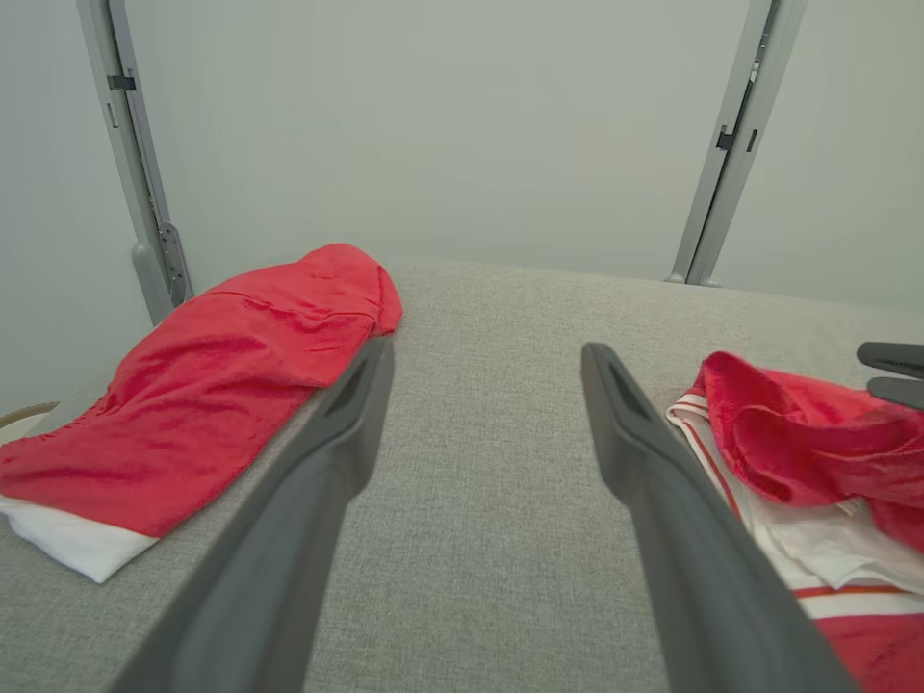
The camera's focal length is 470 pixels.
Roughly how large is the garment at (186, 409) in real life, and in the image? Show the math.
Real size: about 25.9 cm
Edges: (24, 537), (376, 262)
Size in pixels = sqrt((376 - 24)^2 + (537 - 262)^2) = 447 px
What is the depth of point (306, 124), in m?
0.788
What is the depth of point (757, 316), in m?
0.448
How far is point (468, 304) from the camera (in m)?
0.417
